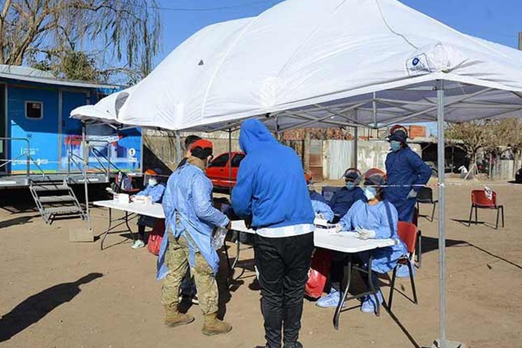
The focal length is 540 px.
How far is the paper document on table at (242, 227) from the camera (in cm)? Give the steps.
Edges: (230, 227), (254, 232)
Physical size: about 27.4 cm
Size in the image = sqrt((254 - 230)^2 + (232 - 227)^2) = 25 px
Depth = focal length * physical size / size in the image = 540 * 27.4 / 25 = 591.8 cm
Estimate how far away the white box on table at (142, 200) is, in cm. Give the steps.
Edges: (130, 198), (152, 201)
Physical size: about 33.9 cm
Size in the image = sqrt((152 - 130)^2 + (201 - 198)^2) = 22 px
Depth = focal length * physical size / size in the image = 540 * 33.9 / 22 = 832.1 cm
